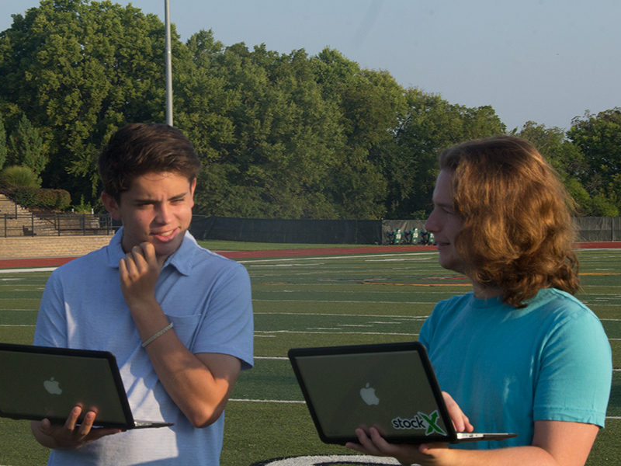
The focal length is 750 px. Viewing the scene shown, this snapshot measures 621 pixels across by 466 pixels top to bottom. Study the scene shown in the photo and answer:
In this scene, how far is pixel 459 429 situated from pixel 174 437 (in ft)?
2.69

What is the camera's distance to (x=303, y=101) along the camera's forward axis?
60.7 meters

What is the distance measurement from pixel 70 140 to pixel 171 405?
56698mm

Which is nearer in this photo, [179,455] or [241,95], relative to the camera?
[179,455]

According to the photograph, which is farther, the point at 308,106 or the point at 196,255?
the point at 308,106

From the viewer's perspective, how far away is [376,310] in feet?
41.7

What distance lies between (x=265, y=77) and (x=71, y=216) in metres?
25.6

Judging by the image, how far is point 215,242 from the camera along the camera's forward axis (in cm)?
4606

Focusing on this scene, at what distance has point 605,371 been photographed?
5.81 feet

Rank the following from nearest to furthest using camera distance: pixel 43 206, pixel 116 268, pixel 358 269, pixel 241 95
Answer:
1. pixel 116 268
2. pixel 358 269
3. pixel 43 206
4. pixel 241 95

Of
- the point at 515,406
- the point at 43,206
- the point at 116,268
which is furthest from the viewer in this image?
the point at 43,206

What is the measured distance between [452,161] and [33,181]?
1907 inches

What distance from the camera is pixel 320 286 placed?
1741cm

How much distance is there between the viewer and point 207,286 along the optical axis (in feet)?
7.02

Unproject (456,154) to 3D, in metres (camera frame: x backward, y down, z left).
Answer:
(-1.99, -0.21, -0.39)

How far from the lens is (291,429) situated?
5.46 meters

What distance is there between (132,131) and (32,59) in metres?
60.7

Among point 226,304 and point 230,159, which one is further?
point 230,159

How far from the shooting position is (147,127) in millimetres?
2189

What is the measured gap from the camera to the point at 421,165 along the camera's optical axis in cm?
6737

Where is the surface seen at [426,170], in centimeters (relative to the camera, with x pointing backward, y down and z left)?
(-6656, -551, -1024)

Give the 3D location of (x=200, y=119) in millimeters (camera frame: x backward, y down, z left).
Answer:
(-55607, -8399, 8113)

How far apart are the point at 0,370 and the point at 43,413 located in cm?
16
